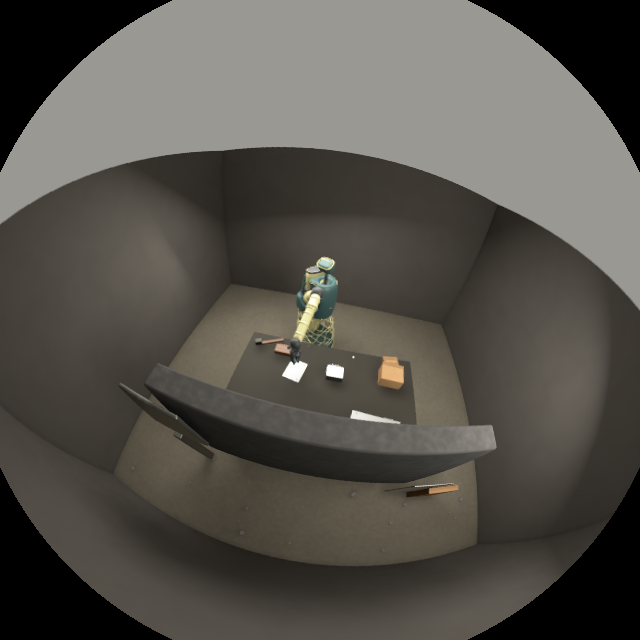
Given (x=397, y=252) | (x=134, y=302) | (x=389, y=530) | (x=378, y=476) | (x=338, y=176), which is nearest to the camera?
(x=378, y=476)

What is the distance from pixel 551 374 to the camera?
1134mm

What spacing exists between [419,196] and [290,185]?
6.205 ft

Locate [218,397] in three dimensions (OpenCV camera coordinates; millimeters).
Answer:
(-437, 333, 800)

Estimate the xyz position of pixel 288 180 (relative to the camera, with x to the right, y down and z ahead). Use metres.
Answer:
(-0.463, -2.049, 2.632)

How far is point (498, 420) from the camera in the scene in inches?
68.09

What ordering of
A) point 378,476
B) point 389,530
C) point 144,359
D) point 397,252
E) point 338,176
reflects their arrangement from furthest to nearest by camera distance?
point 397,252 → point 338,176 → point 144,359 → point 389,530 → point 378,476

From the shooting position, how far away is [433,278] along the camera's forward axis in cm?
327.5

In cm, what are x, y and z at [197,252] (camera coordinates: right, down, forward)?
(-183.3, -101.0, 270.3)

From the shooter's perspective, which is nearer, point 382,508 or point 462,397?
point 382,508

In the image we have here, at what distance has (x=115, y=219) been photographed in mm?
1158

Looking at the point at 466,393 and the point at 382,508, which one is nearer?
the point at 382,508

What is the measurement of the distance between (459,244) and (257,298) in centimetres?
366.1

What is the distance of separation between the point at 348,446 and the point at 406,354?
9.114 feet

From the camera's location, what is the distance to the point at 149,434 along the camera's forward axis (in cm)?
170.0

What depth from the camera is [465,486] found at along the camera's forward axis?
5.247 feet

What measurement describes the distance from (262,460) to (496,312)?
3238 millimetres

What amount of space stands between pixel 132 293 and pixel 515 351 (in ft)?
14.48

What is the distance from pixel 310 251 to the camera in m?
3.37

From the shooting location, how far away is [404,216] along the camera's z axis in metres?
2.72

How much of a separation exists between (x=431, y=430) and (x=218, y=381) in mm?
2496

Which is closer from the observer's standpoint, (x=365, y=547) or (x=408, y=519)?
(x=365, y=547)

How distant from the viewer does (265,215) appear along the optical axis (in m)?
3.05
